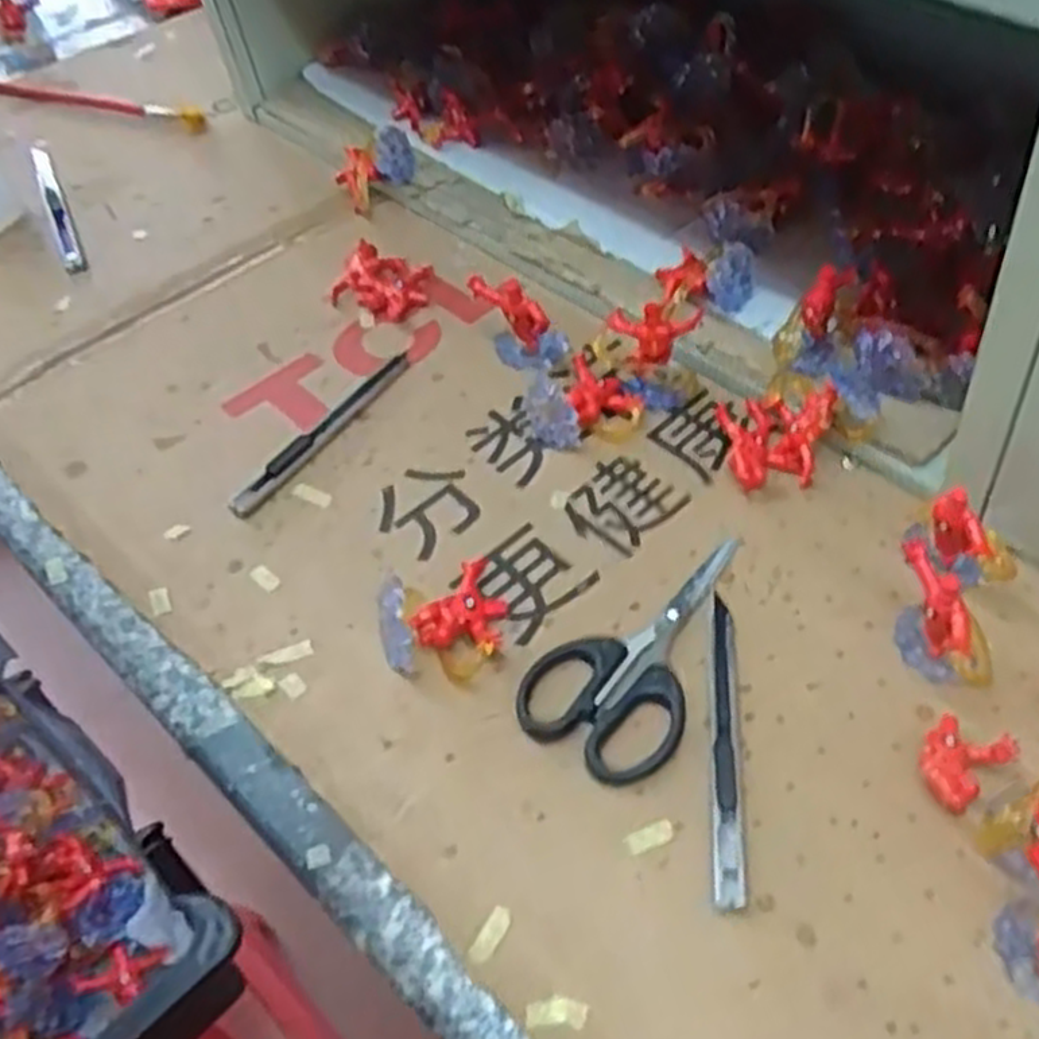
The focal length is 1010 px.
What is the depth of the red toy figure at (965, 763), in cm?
37.1
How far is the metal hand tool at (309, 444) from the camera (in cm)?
50.7
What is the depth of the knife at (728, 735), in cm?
38.5
